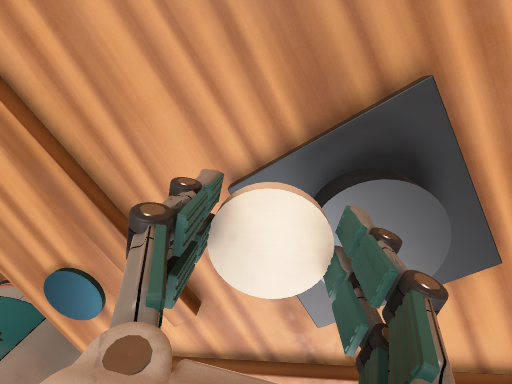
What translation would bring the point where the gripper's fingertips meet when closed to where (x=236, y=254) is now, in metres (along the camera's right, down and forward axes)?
(-0.022, 0.013, 0.012)

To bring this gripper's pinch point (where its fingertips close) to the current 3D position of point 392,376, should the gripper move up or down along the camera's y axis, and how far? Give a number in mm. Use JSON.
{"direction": "down", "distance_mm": 27}

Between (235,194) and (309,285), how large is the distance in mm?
74

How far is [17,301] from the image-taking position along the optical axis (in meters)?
0.48

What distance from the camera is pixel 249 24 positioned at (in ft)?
0.80

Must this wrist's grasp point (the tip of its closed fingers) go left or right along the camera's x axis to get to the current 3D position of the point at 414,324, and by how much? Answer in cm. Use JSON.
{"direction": "right", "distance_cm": 3.5}

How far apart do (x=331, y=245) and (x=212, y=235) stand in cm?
7.1

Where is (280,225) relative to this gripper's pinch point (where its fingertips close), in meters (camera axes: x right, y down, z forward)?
(0.004, -0.006, 0.003)

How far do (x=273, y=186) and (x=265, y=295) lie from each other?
0.07 m

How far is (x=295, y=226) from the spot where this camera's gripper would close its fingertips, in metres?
0.01

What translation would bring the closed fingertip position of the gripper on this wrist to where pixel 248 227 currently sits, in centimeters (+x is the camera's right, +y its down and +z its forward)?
(-1.5, -0.4, 0.5)

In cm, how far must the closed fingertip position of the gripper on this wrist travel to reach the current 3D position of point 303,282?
4.0

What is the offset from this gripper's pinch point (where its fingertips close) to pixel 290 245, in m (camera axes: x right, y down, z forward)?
(0.010, 0.007, 0.007)

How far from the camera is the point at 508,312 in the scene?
1.050 ft

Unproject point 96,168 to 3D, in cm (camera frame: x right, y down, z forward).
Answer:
(-19.0, -2.8, 30.8)

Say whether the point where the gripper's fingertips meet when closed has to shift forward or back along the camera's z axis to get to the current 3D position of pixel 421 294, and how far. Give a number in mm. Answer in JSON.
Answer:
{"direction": "back", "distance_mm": 60}

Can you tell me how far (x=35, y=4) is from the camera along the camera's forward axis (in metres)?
0.26

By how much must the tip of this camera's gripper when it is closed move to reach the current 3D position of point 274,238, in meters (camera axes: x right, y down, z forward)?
(0.001, 0.002, 0.006)

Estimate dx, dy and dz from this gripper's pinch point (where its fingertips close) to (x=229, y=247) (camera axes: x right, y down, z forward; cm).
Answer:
(-2.7, 0.9, 1.1)

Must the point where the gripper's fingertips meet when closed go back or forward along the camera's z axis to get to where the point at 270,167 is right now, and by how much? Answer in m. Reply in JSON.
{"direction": "forward", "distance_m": 0.122}
